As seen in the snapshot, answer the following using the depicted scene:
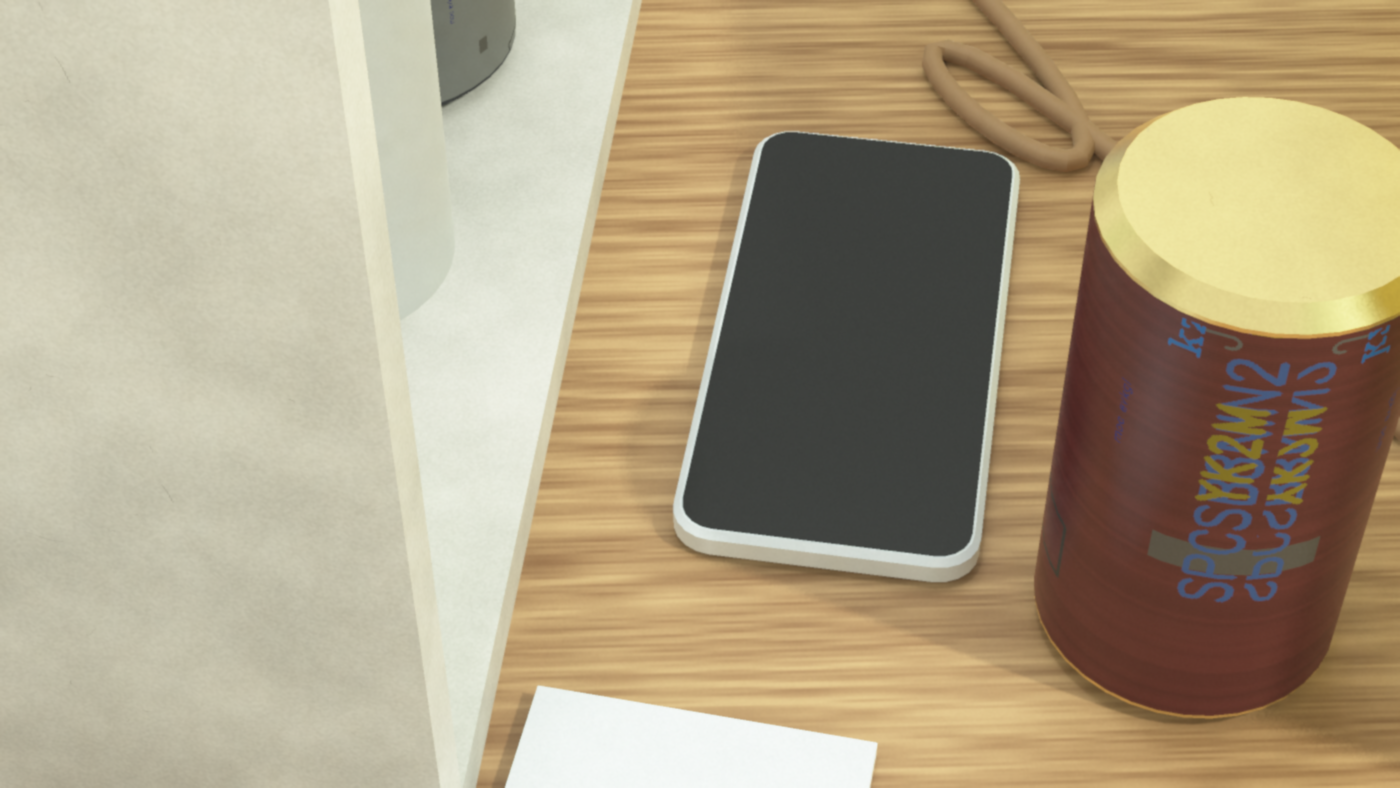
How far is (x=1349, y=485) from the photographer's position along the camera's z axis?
0.456 metres

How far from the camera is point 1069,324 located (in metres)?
0.590

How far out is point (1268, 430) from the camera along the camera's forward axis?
43.7 cm

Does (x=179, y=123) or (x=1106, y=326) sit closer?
(x=179, y=123)

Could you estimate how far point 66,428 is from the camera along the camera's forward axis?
38.6 cm

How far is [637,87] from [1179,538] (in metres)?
0.251

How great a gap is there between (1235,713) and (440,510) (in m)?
0.179

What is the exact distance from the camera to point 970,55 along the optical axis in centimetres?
65.7

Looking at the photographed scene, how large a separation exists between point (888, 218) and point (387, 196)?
5.32 inches

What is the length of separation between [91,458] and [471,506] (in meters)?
0.149

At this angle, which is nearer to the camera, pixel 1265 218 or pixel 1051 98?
pixel 1265 218

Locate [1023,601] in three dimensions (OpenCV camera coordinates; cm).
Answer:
(7.2, 4.6, 52.8)

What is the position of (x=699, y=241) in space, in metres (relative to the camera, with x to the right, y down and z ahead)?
(0.000, -0.040, 0.612)

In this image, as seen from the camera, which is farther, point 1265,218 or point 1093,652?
point 1093,652

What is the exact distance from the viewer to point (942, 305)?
22.96 inches

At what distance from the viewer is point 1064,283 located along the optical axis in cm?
60.0

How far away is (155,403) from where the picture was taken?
37.9cm
